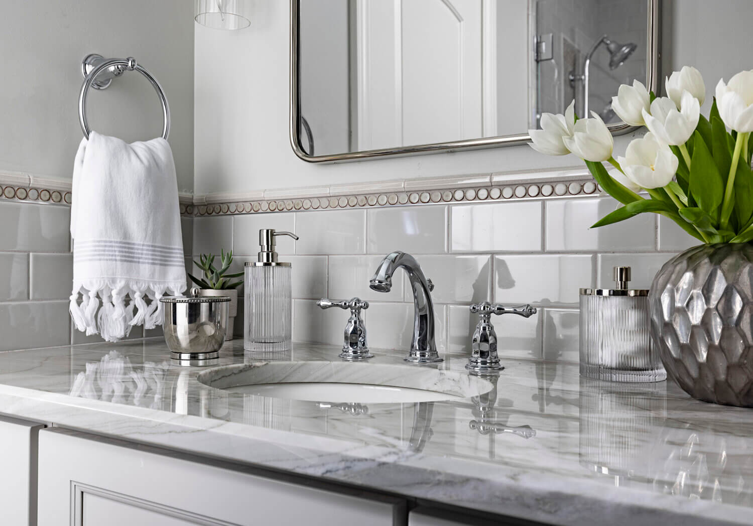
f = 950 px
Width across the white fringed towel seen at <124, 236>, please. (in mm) 179 mm
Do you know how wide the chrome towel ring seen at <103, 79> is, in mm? 158 mm
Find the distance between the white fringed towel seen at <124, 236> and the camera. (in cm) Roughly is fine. 154 cm
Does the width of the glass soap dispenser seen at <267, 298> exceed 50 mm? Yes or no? Yes
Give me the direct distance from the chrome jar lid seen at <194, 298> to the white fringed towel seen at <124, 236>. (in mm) 235 mm
